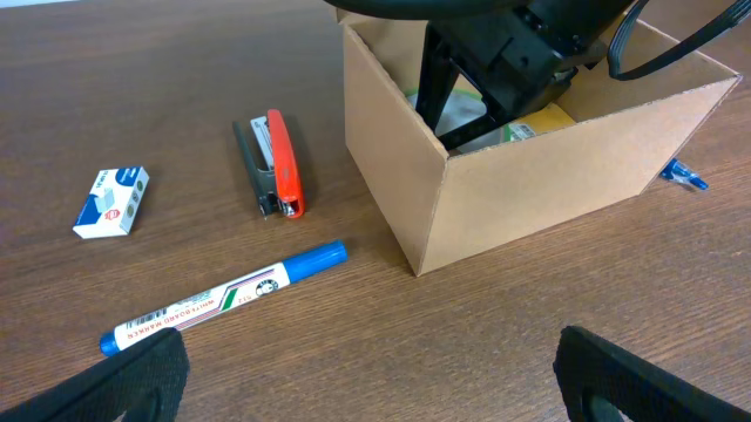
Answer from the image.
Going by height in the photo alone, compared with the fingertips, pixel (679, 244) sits higher.
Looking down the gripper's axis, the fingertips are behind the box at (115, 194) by 6 inches.
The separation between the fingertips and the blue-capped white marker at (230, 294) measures 6 inches.
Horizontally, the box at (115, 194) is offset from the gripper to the left.
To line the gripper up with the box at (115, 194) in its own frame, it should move 7 inches to the left and 1 inch down.
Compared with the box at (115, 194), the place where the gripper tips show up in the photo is lower.
